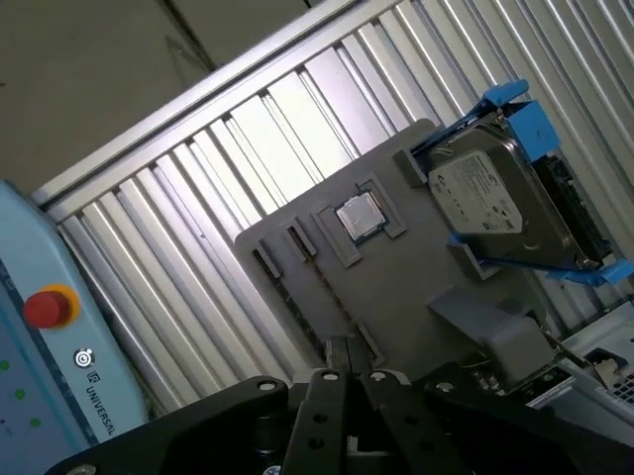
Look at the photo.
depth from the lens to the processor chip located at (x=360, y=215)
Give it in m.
0.336 metres
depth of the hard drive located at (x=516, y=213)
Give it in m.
0.233 metres
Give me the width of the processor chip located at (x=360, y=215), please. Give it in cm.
3.3 centimetres
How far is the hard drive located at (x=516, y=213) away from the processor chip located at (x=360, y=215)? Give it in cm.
13.2 centimetres
